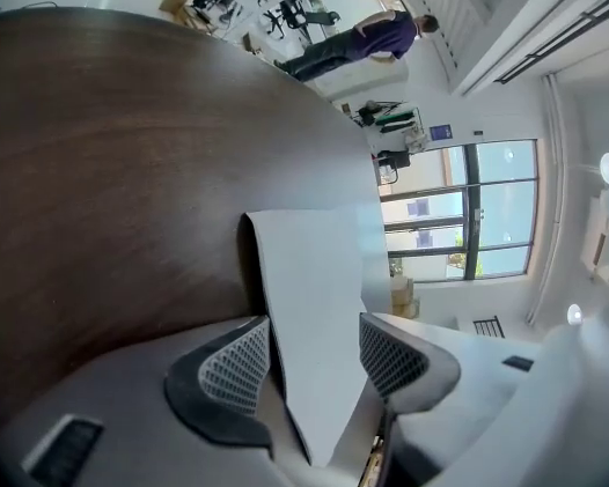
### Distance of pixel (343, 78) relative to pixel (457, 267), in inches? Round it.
216in

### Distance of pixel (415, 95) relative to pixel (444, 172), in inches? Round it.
72in

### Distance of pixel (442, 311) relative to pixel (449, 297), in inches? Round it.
22in

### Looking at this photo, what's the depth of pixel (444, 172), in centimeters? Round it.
About 310cm.

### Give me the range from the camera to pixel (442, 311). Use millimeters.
That's 4162mm.

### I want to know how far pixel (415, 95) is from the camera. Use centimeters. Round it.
246cm from the camera.

